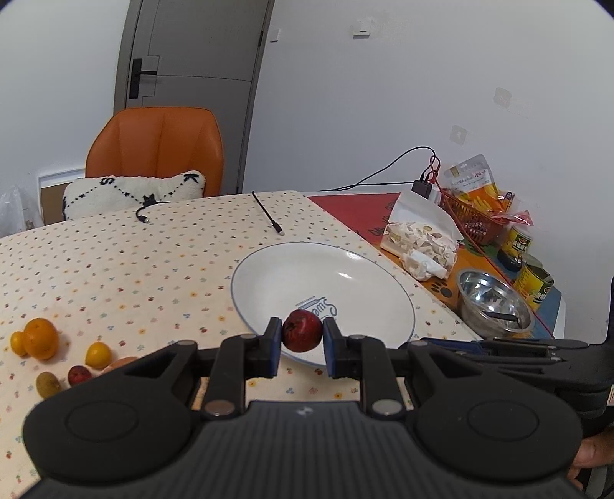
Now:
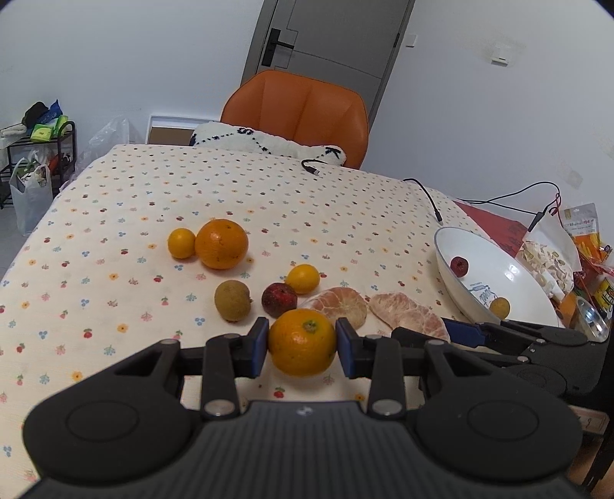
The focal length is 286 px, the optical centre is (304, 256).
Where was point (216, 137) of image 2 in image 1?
[82, 195]
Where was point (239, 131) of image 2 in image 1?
[101, 182]
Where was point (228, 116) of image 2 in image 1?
[91, 169]
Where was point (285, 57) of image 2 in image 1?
[151, 84]
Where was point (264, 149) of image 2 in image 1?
[126, 194]
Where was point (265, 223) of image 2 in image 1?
[85, 300]
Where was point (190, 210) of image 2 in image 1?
[31, 304]
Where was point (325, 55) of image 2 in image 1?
[190, 72]
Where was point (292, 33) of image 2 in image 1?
[154, 58]
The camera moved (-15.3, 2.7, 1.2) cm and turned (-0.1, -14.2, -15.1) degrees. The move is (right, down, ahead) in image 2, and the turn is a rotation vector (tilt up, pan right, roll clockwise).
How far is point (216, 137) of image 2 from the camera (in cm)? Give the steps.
Match in image 1: (82, 195)
Lens distortion: too large to triangulate
Depth by eye ~ 76.5 cm
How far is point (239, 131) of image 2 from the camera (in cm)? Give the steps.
Match in image 1: (101, 182)
Lens distortion: too large to triangulate
Depth by eye ~ 79.0 cm
